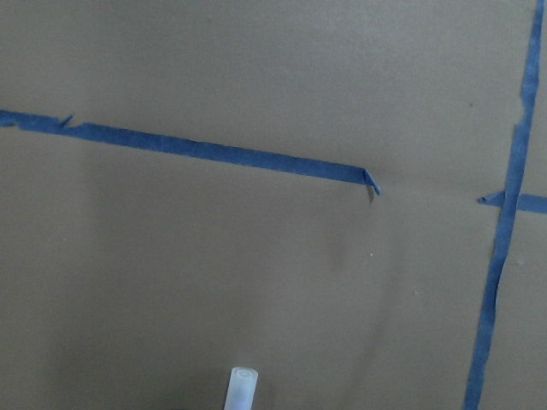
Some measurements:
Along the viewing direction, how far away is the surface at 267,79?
233 millimeters
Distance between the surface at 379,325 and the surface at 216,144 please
146 millimeters
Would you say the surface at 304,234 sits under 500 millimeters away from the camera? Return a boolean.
true
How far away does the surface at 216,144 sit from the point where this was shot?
233 millimeters
